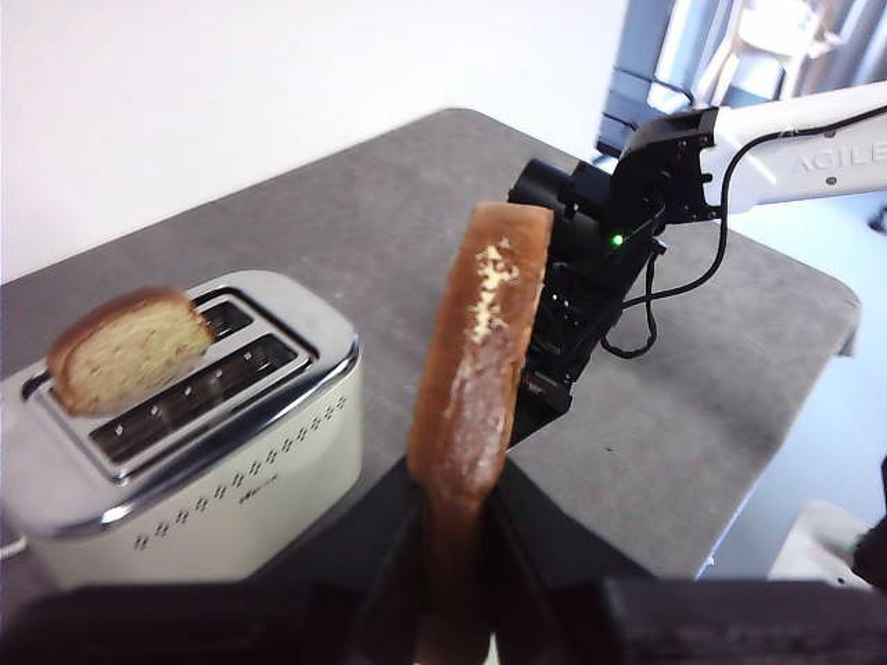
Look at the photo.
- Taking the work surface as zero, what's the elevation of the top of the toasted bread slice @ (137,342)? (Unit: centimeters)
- Its top is 22.2 centimeters up.
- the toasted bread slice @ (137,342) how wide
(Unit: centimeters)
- 6.5 centimeters or so.
